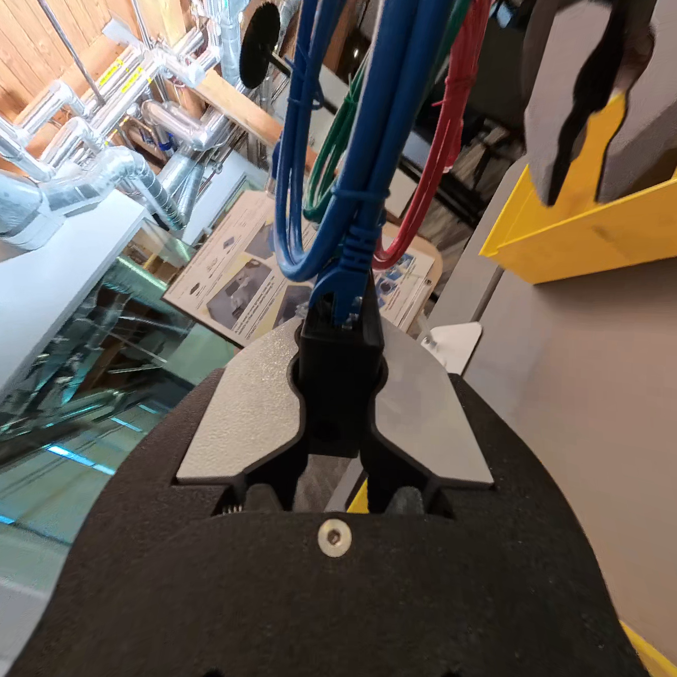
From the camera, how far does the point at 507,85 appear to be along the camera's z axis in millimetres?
1119

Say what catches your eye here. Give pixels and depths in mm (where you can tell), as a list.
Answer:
- blue cord [351,263]
- black switch [339,384]: 90 mm
- yellow bin [586,242]: 329 mm

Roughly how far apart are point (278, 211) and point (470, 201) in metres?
2.878

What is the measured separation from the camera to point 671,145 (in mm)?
123

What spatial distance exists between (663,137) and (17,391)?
4193mm

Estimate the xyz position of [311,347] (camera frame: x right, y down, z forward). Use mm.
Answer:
(-8, 3, 83)

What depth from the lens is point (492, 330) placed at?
1.559ft

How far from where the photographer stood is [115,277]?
3.376m

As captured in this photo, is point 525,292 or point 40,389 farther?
point 40,389

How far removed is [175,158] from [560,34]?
386.1 centimetres

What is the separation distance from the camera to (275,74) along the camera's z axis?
428.1cm

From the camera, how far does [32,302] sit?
7.191 ft

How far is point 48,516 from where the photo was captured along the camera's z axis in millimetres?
3219

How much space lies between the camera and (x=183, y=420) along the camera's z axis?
0.075 metres

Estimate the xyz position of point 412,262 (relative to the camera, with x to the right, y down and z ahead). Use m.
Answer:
(0.122, -0.126, 0.472)

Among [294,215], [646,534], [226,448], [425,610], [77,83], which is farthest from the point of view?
[77,83]

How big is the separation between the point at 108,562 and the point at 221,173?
15.432ft

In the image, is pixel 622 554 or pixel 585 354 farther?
pixel 585 354
